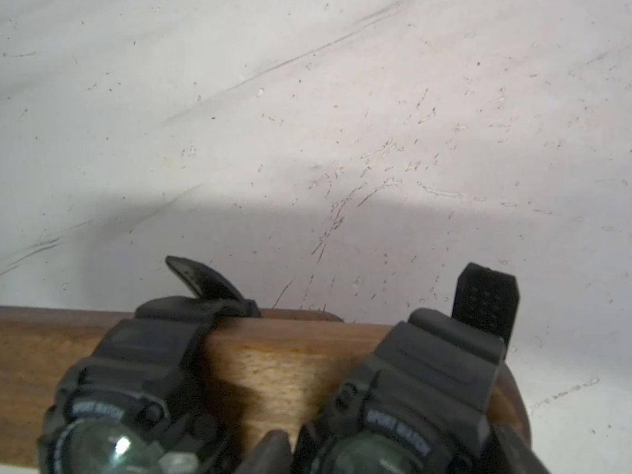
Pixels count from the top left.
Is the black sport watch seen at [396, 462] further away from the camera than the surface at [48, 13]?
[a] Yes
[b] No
b
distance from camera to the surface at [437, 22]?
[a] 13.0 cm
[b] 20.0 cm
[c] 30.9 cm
b
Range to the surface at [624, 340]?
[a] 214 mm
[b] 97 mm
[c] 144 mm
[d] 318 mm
c
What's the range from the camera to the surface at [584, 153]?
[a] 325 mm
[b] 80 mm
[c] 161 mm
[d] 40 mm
c
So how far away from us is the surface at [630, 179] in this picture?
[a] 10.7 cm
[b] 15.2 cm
b
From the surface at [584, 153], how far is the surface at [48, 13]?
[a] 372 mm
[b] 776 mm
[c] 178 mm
a
